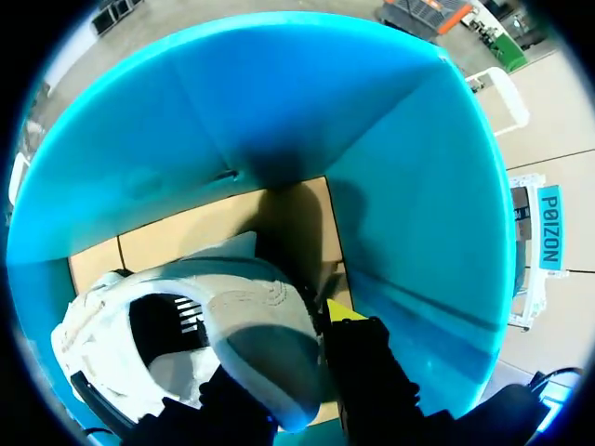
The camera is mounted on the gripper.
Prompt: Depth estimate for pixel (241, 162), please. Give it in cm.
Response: Its depth is about 9 centimeters.

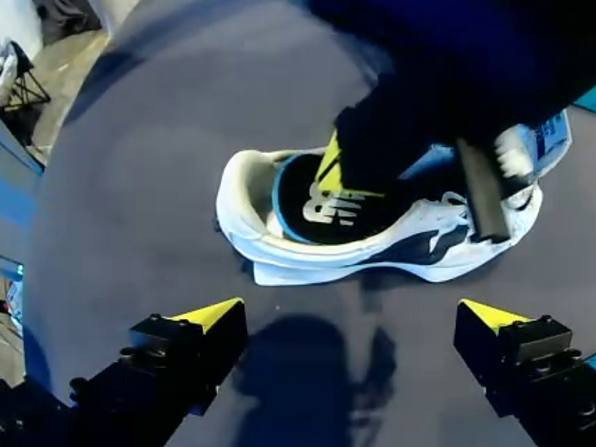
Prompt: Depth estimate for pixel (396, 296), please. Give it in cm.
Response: Its depth is about 24 centimeters.

